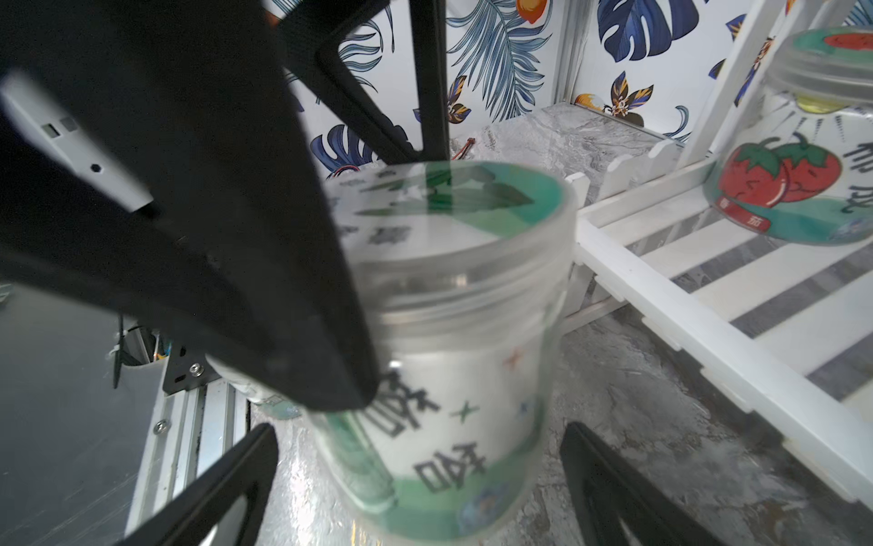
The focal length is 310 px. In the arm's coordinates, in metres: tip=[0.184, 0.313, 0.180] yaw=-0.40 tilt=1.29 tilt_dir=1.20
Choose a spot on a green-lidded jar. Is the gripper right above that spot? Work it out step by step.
Green-lidded jar: at (774, 165)
Where the gripper would land: (447, 542)
Offset right in the picture ≈ 0.201 m
Offset up in the picture ≈ 0.130 m
Picture right, in the arm's axes = (cos(yaw), sin(yaw)) = (cos(-0.40), sin(-0.40)) = (0.921, -0.389)
Picture up, in the arm's axes = (-sin(yaw), cos(yaw)) = (0.389, 0.921)
Move = offset right * picture right + offset up * picture up = 0.201 * (0.921, -0.389) + 0.130 * (0.389, 0.921) = (0.236, 0.042) m
Target = tip + move = (0.184, 0.313) + (0.236, 0.042) = (0.420, 0.355) m
Distance to move = sqrt(0.236^2 + 0.042^2) = 0.240 m
Lined up (within 0.02 m)? 0.240 >= 0.02, so no
